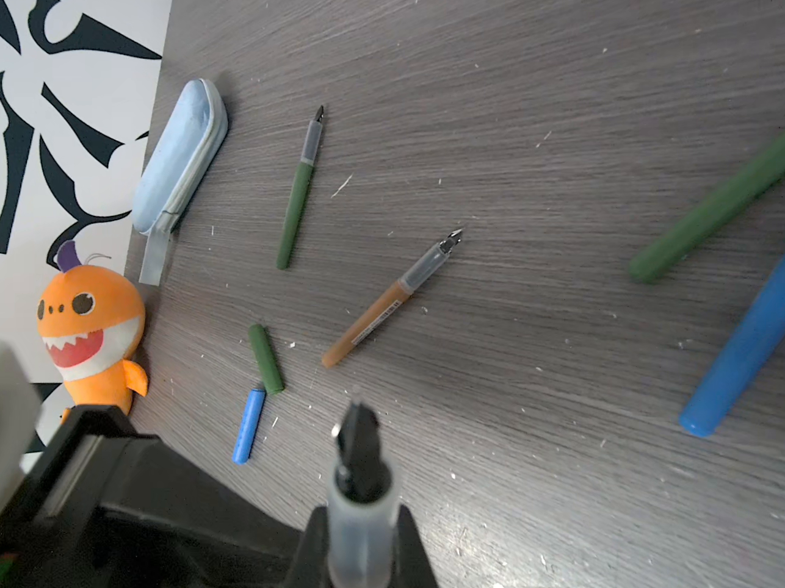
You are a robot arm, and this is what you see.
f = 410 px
**Question:** find the forward offset of the green cap near (266, 358) from the fingertips along the gripper's axis
Report lengths in centimeters.
**Answer:** 20.3 centimetres.

**Question:** If the hand keeps moving straight where it points, how far until the fingertips are level with the blue cap near (248, 426) (centimeters)?
**Answer:** 18.5 centimetres.

**Question:** Could you estimate how far the orange-brown pen is from the fingertips of the gripper (centimeters)?
**Answer:** 15.9 centimetres.

**Question:** Is the tool tip left of the blue cap near (248, 426)?
**Answer:** No.

**Question:** does the gripper need to shift right to line up with the green cap near (266, 358)
**Answer:** No.

